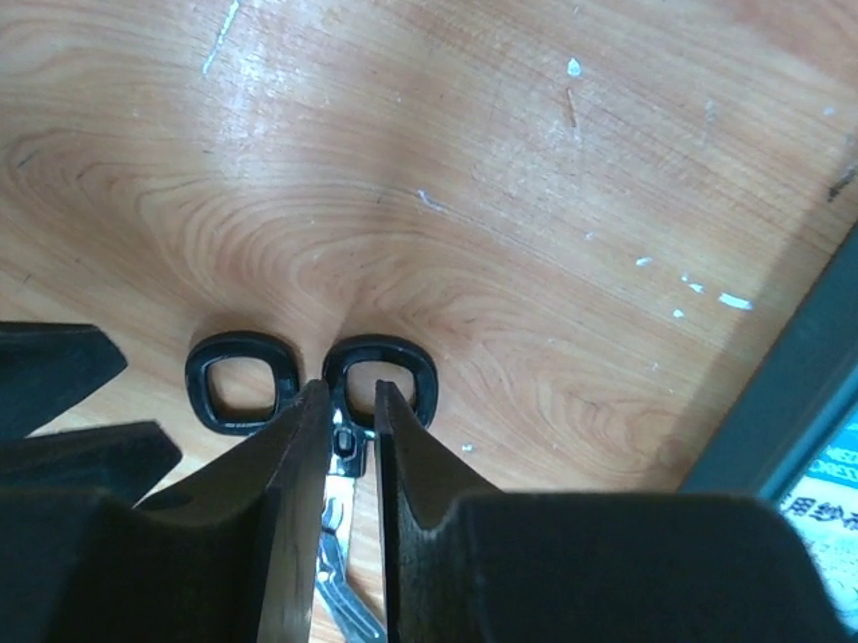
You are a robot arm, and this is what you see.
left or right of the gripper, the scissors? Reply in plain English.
That's left.
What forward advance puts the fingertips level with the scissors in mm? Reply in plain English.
11 mm in the pointing direction.
